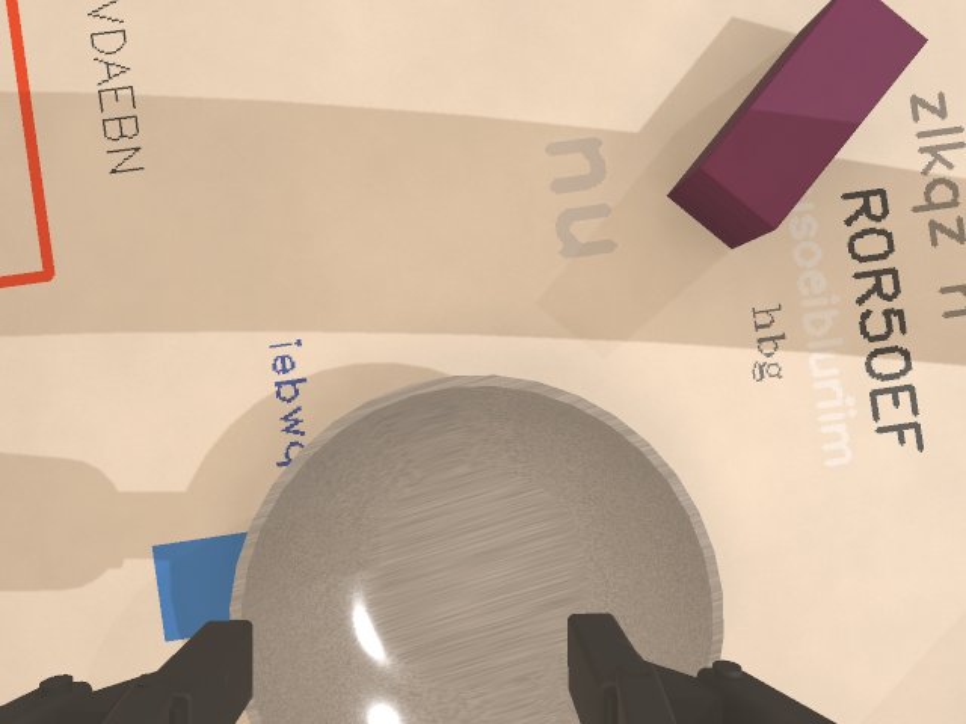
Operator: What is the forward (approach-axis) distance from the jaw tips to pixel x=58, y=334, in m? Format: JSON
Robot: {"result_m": 0.08}
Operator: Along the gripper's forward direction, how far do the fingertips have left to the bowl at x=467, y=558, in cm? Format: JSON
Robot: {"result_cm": 7}
